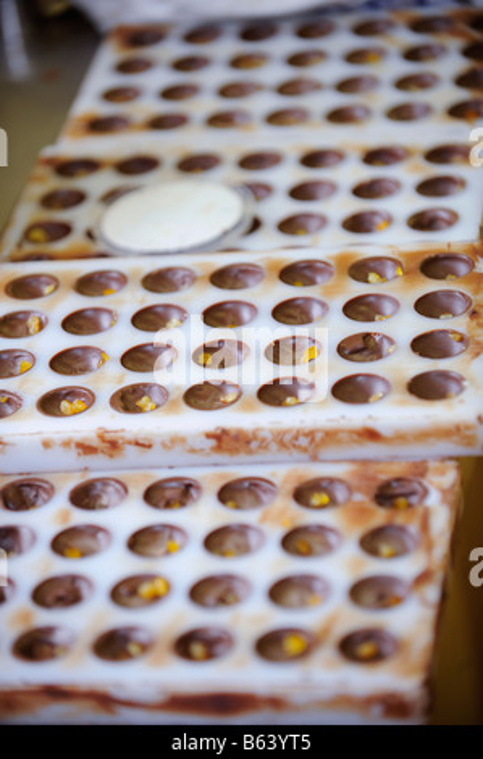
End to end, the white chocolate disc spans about 8 centimeters.
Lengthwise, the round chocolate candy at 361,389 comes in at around 3 centimeters.
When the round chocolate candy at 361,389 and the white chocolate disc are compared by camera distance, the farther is the white chocolate disc.
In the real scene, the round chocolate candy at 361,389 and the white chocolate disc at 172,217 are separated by 19 centimeters, point to point.
